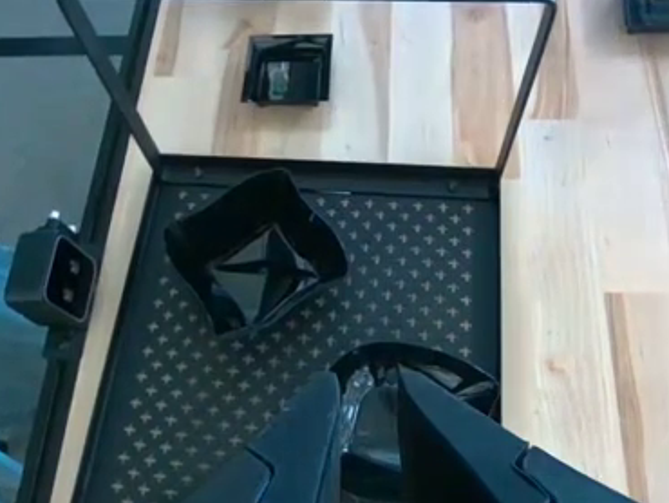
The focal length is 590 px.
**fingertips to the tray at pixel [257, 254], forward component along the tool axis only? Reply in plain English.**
In the pointing direction, the distance still to close between the jaws and the tray at pixel [257, 254] is 26.5 centimeters.

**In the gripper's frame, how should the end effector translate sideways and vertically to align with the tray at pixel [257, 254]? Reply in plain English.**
To line the gripper up with the tray at pixel [257, 254] in its own frame, it should move 5.4 centimeters left and 4.5 centimeters down.

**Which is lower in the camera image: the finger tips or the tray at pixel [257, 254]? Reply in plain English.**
In the camera image, the finger tips appear lower than the tray at pixel [257, 254].

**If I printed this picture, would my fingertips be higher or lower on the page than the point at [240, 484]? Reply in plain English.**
In the picture, the fingertips appear higher than the point at [240, 484].

